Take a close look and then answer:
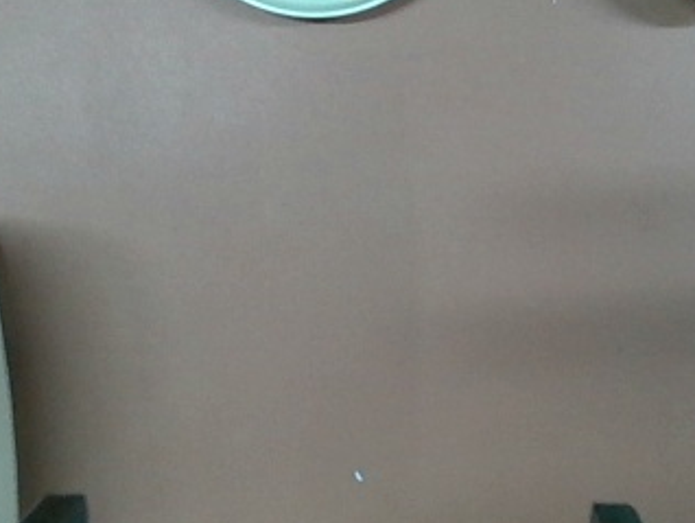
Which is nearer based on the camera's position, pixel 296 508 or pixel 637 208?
pixel 637 208

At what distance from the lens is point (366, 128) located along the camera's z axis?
21.43 inches

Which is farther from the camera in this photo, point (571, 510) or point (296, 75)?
point (571, 510)

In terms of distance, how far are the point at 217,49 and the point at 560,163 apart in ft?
0.763

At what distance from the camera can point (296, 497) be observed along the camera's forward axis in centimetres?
58.7

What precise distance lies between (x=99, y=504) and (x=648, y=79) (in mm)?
464

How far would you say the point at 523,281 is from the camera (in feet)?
1.822

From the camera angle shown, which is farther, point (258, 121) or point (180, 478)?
point (180, 478)

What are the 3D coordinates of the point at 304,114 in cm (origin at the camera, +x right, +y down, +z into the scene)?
(-2.7, -9.5, 54.5)

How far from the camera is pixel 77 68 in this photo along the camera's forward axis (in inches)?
21.55

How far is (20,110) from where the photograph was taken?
0.553 metres

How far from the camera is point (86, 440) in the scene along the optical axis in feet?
1.927

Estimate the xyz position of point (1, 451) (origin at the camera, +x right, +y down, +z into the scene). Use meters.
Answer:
(-0.218, 0.120, 0.551)

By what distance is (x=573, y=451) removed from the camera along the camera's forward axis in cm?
57.2

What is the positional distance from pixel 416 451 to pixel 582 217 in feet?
0.631

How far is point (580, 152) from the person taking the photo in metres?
0.541

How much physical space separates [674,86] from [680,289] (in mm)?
134

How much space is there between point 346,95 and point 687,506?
0.363 meters

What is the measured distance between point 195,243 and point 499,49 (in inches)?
9.21

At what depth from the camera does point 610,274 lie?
1.812 feet

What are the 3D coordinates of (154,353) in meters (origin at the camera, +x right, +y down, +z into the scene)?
(-0.128, 0.061, 0.575)
